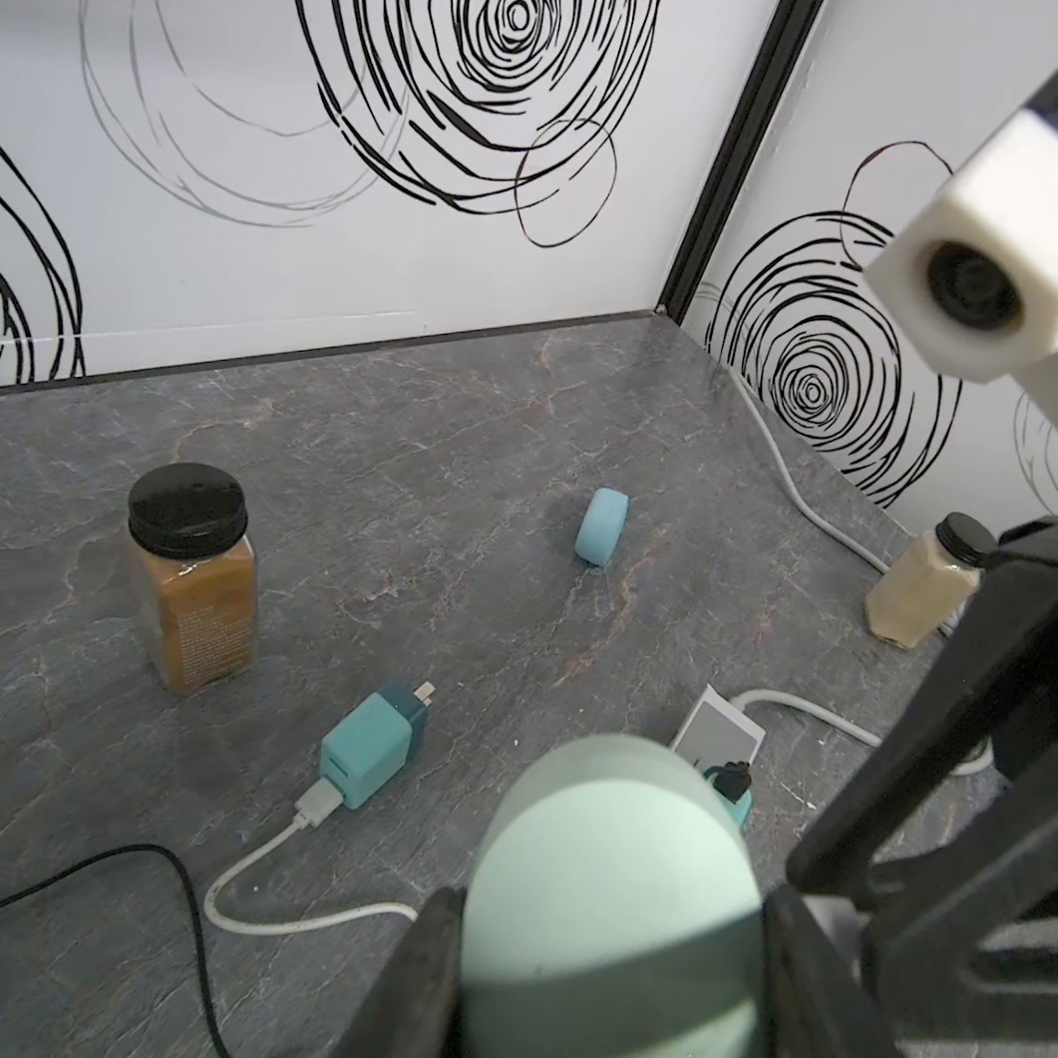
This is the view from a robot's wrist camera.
camera depth of the jar @ (192, 559) = 28.3 centimeters
the jar @ (192, 559) max extent = 10.6 centimeters
